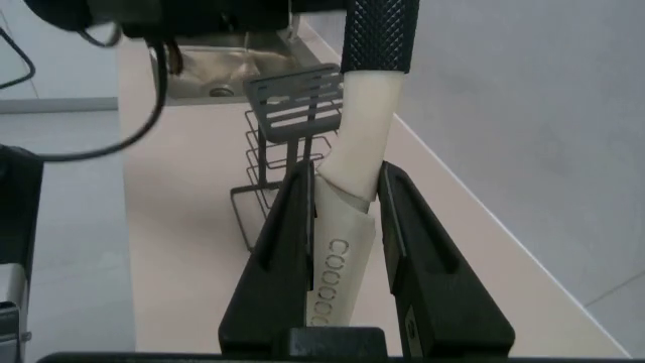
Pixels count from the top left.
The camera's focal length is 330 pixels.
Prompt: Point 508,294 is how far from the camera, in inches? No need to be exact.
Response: around 20in

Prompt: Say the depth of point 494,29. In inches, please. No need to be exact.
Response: around 22in

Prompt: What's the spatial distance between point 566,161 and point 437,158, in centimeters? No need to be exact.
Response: around 25cm

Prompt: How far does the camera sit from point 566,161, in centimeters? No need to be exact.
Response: around 48cm

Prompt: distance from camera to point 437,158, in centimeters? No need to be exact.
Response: around 71cm

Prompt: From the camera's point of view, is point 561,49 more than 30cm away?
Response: yep

